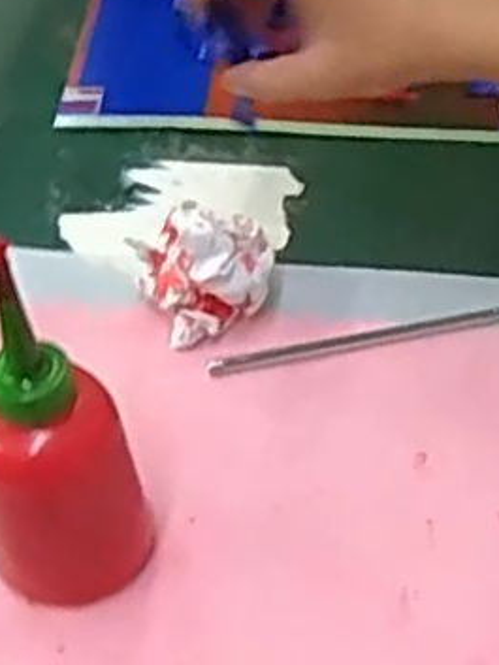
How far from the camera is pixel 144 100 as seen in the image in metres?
0.70

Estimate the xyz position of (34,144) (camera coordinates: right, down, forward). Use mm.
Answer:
(-123, -109, 685)

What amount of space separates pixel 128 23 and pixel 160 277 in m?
0.26

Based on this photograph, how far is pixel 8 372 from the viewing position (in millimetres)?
417

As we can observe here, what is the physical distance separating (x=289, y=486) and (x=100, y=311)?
0.14 metres

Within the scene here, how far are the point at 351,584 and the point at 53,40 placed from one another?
42.7 centimetres

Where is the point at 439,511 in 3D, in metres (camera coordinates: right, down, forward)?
(0.084, 0.079, 0.506)

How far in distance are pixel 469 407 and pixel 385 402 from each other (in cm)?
4.1

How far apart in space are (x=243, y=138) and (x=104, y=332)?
0.550ft

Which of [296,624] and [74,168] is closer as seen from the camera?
[296,624]

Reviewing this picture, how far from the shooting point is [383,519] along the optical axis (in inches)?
19.83

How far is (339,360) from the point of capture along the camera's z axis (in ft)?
1.83

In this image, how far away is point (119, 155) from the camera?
2.220 feet

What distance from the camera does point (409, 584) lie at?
48.2cm

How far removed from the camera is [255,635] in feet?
1.53

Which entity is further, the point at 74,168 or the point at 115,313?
the point at 74,168

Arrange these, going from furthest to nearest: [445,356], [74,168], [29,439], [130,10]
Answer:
[130,10], [74,168], [445,356], [29,439]

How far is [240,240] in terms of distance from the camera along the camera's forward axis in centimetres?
56.0

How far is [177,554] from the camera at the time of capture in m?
0.50

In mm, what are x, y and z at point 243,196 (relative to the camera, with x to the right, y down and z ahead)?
(-3, -76, 656)

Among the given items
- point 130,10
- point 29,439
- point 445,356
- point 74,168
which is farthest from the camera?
point 130,10

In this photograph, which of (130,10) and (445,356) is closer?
(445,356)

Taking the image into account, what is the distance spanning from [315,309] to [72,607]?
0.20 meters
